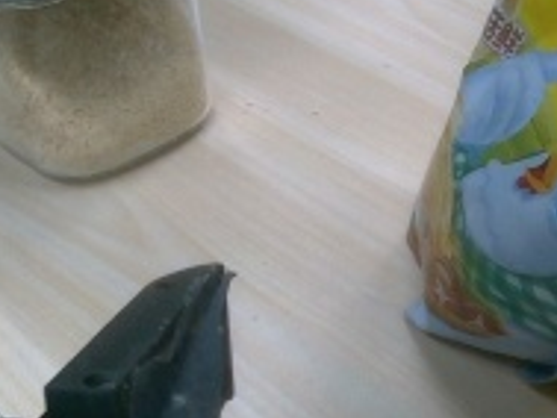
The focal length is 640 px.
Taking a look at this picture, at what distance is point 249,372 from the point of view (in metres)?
0.176

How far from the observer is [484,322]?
0.148 metres

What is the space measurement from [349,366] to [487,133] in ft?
0.246

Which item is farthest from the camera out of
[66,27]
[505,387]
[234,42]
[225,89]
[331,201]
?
[234,42]

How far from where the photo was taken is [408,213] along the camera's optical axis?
216 millimetres

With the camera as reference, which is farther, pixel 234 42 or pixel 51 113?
pixel 234 42

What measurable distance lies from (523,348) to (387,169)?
0.100 metres

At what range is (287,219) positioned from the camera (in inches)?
8.56

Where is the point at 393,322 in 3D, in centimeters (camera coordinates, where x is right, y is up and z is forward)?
(3.4, -3.3, 18.4)

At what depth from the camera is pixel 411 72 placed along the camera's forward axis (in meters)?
0.277

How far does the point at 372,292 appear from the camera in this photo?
0.631 feet

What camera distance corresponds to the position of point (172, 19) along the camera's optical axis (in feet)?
0.721

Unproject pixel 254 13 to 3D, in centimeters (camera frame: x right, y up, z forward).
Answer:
(-0.9, 9.3, 31.8)

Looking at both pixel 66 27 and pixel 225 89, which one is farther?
pixel 225 89

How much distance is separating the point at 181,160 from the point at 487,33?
12.4 centimetres

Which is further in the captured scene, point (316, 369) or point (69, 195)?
point (69, 195)

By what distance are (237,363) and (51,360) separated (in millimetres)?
50

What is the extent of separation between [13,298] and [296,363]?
0.087m

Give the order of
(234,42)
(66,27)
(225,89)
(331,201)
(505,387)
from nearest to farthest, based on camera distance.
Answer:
(505,387)
(66,27)
(331,201)
(225,89)
(234,42)

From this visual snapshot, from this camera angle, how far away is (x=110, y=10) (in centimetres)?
20.2

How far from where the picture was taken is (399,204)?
0.220 metres

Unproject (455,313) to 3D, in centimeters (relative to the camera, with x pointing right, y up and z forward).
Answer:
(4.5, -2.6, 15.7)
